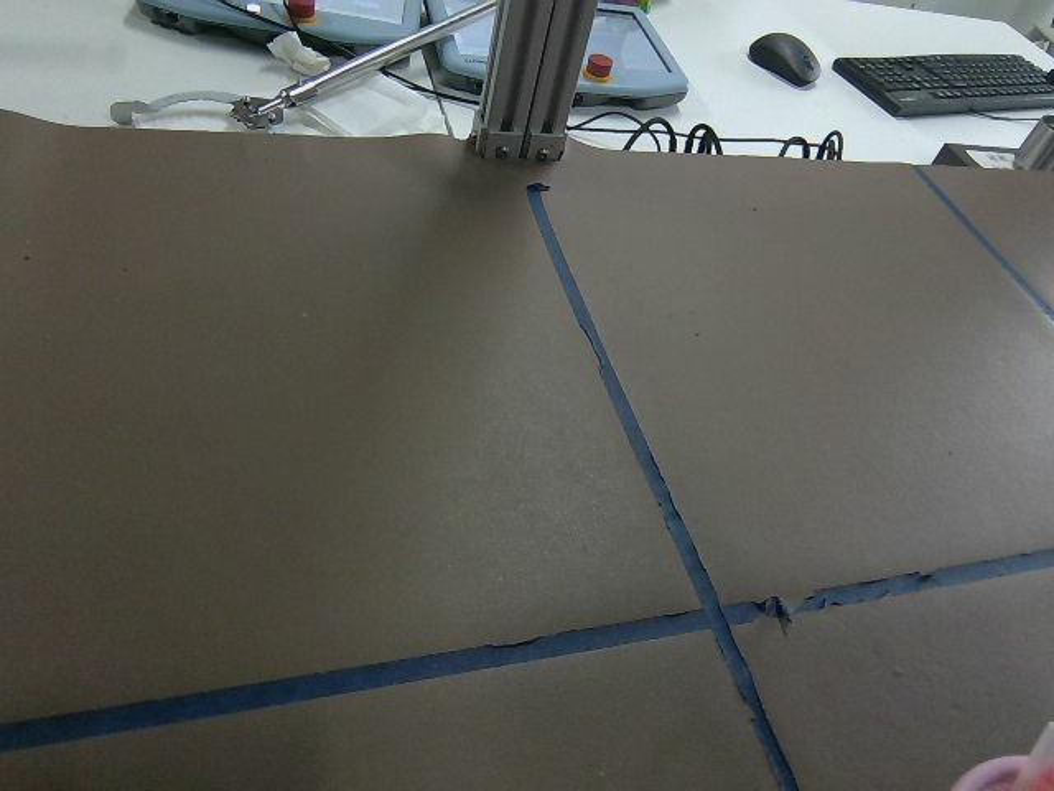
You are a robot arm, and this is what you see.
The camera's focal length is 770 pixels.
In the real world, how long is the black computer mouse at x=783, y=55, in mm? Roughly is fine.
95 mm.

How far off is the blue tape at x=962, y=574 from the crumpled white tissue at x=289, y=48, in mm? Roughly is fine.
760 mm.

